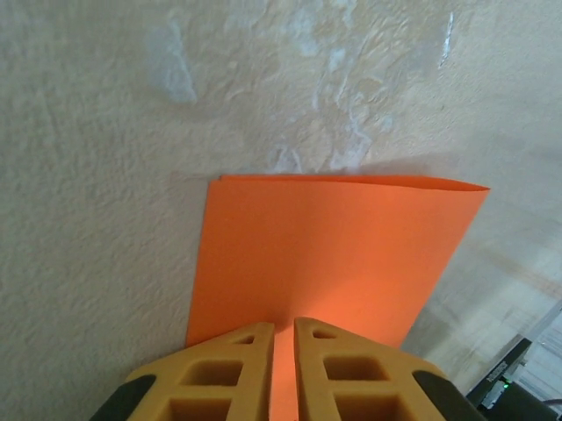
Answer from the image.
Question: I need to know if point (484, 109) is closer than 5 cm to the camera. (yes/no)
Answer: No

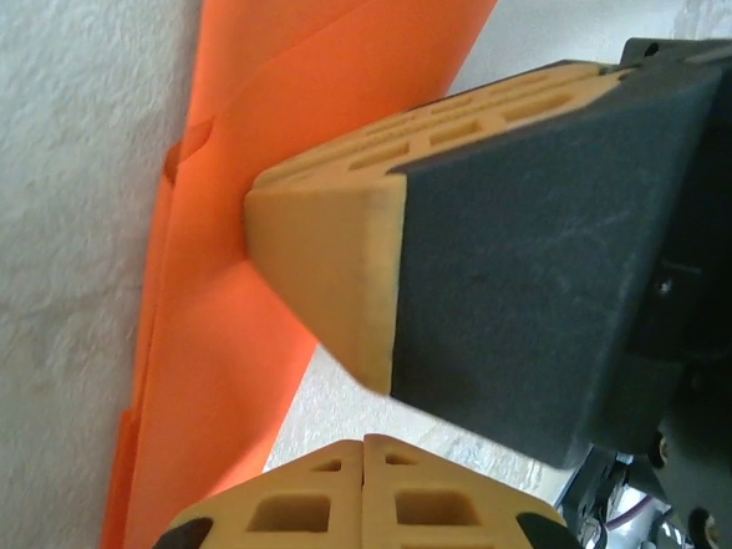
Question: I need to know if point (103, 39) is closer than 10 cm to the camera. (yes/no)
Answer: Yes

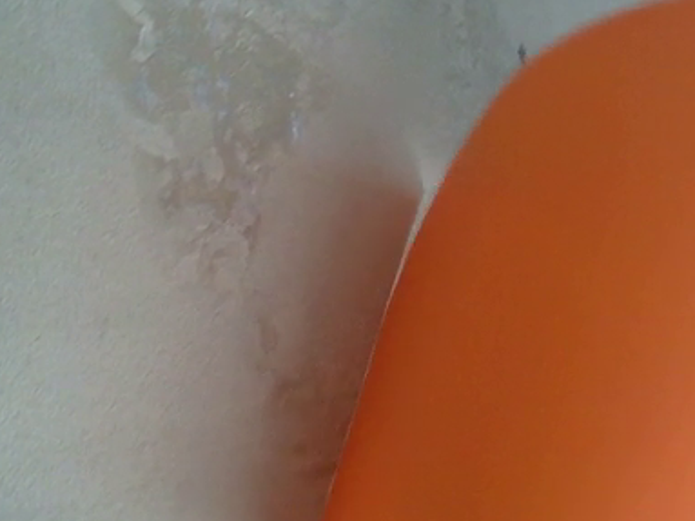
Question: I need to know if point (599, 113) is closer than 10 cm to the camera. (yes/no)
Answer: No

